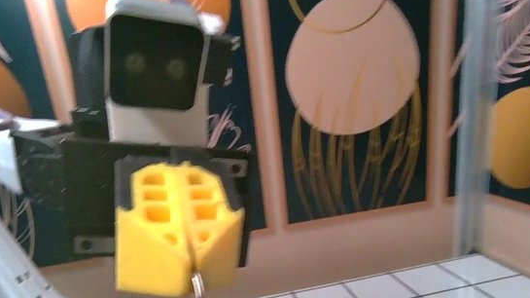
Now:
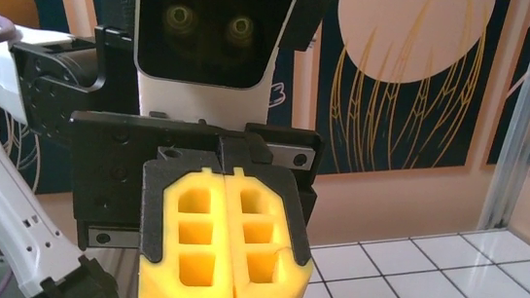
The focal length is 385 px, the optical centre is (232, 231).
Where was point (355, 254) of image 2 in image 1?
[338, 292]
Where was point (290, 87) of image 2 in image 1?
[253, 145]
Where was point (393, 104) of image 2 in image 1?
[350, 153]
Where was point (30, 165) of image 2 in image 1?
[25, 240]
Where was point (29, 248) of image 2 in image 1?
out of view
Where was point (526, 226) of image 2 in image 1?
[496, 249]
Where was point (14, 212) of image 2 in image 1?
[7, 270]
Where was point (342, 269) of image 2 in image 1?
out of view
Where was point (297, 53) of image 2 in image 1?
[257, 118]
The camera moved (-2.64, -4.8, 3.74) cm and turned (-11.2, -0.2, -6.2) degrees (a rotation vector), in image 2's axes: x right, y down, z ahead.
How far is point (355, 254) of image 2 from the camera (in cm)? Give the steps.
In image 1: (338, 292)
Lens distortion: small
With the camera's turn undone = (338, 292) rotated by (11.2, 0.2, 6.2) degrees = (335, 227)
Parallax in y = 227 - 254 = -27 px
Pixels from centre = 227 - 231 = -4 px
Depth = (focal length * move down - pixels from centre * move ahead) / parallax = (385 * (-4.8) - (-4) * 3.74) / (-27) = (-1848 - (-14.96)) / (-27) = -1833.04 / (-27) = 67.9 cm
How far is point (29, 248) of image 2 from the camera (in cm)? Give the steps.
In image 1: out of view, so can't triangulate
Estimated depth ~ 39.3 cm
